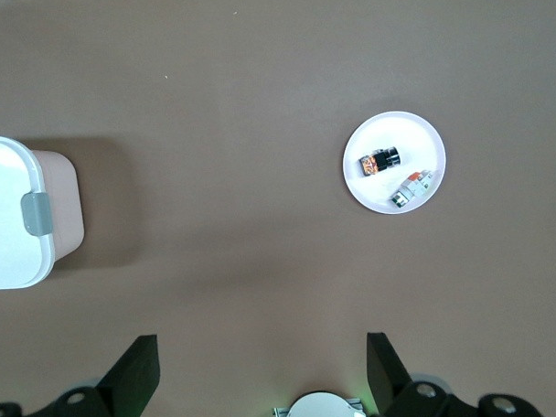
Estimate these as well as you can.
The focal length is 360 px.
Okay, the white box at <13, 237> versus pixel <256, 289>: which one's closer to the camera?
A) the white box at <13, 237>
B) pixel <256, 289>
A

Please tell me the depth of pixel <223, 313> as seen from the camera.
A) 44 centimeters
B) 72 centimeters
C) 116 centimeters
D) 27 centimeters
B

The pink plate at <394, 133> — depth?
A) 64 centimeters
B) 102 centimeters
A

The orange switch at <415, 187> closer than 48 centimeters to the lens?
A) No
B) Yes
A

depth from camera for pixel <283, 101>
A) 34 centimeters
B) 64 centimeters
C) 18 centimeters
B

